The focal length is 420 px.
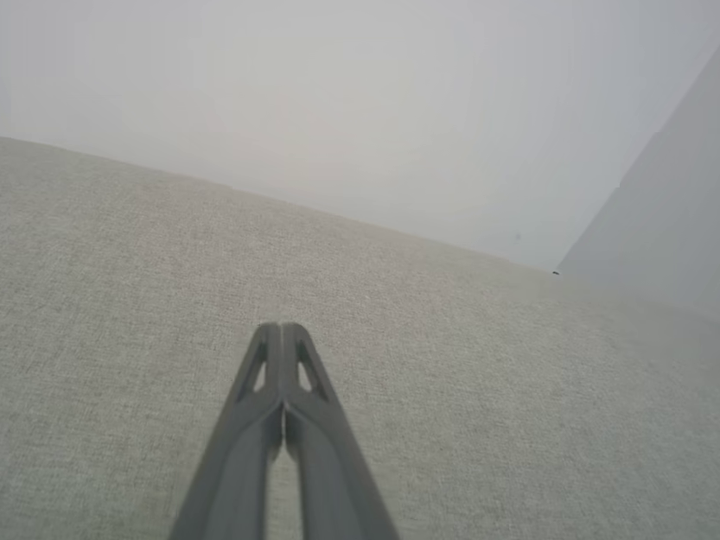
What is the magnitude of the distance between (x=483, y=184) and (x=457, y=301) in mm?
402

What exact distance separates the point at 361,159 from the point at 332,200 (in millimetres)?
77

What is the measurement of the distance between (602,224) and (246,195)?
25.12 inches

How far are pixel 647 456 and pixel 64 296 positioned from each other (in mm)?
375

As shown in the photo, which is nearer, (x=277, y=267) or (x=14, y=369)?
(x=14, y=369)

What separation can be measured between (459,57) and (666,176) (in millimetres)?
399

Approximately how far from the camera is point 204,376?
0.21 meters

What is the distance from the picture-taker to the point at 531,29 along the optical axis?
0.60m

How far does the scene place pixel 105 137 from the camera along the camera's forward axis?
1.899 feet

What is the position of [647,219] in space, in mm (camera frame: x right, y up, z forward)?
(472, 83, 776)

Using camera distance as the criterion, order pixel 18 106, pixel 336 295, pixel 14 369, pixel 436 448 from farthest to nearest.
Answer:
pixel 18 106 → pixel 336 295 → pixel 436 448 → pixel 14 369

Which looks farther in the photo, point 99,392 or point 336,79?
point 336,79

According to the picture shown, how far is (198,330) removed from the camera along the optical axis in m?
0.23

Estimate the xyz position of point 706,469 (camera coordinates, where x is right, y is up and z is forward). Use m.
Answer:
(0.233, -0.135, 0.305)

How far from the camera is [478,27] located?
1.943 ft

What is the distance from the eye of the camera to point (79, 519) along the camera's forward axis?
137 millimetres

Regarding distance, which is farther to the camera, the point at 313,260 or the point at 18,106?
the point at 18,106

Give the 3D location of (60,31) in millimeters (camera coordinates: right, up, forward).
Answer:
(-388, 316, 503)

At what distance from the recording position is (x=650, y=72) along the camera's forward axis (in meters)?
0.66

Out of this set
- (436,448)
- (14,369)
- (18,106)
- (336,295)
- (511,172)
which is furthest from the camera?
(511,172)

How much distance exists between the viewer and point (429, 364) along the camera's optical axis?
0.28 m

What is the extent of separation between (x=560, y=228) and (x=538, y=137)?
6.89 inches

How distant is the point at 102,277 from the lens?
23.7 cm
